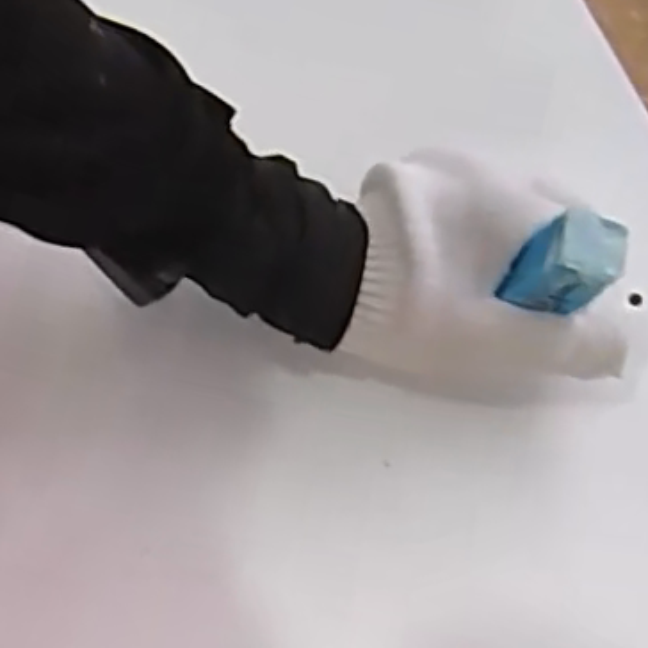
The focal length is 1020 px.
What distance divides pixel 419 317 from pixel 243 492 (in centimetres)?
10.4

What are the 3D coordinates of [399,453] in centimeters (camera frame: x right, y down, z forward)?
(3.1, 5.0, 40.9)

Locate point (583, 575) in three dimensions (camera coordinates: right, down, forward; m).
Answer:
(0.096, 0.093, 0.379)

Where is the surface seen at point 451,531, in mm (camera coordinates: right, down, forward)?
(49, 79, 397)

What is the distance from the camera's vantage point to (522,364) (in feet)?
1.233

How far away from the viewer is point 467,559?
391mm

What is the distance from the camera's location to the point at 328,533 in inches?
16.02

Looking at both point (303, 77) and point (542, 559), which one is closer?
point (542, 559)

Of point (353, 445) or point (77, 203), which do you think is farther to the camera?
point (353, 445)

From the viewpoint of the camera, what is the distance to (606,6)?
0.492m

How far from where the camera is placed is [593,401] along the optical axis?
39.5 centimetres

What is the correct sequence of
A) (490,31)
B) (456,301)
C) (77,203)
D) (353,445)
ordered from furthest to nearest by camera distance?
(490,31)
(353,445)
(456,301)
(77,203)

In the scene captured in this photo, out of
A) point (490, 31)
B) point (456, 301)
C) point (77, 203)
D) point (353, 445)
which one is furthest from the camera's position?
point (490, 31)

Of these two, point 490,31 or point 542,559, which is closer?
point 542,559

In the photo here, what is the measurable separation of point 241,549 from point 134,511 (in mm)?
46

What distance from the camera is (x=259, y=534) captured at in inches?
16.23

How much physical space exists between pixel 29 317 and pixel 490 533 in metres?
0.212

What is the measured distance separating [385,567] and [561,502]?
71 millimetres

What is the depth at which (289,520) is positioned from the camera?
41.1cm

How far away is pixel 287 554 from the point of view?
40.8cm

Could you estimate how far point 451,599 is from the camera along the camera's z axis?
15.26 inches

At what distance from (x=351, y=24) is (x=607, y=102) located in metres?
0.164

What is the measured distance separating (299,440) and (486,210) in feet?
0.394
